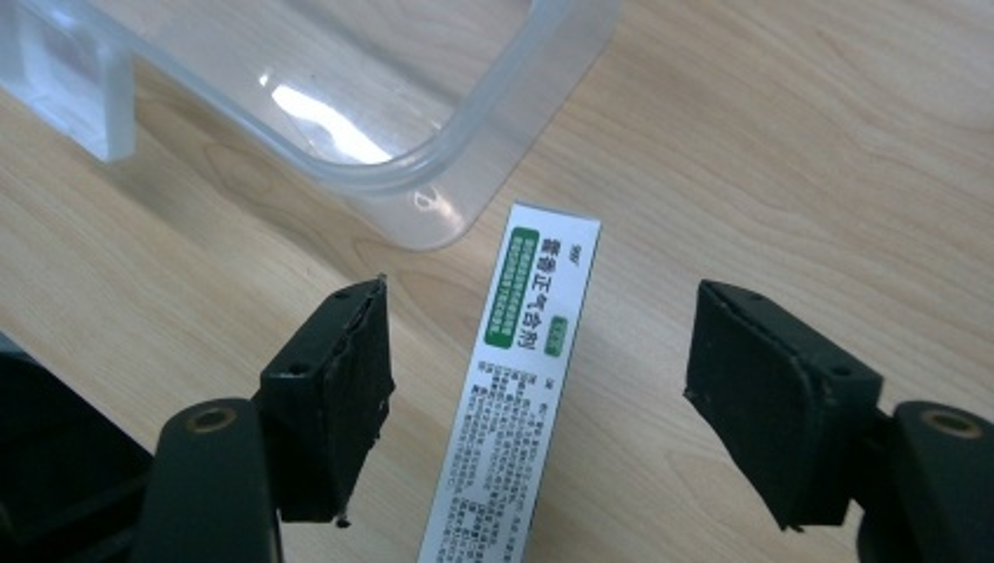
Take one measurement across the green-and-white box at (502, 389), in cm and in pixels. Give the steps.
Real size ≈ 2.6 cm
Edges: (465, 380), (555, 403)
Apparent size = √((555 - 465)² + (403 - 380)²) = 93 px
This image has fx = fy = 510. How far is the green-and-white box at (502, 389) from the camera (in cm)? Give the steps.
Distance = focal length × real size / apparent size = 510 × 2.6 / 93 = 14.3 cm
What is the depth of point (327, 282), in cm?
24.8
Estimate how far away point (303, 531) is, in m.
0.227
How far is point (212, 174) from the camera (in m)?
0.263
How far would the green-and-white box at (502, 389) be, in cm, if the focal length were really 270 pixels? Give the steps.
Distance = focal length × real size / apparent size = 270 × 2.6 / 93 = 7.5 cm
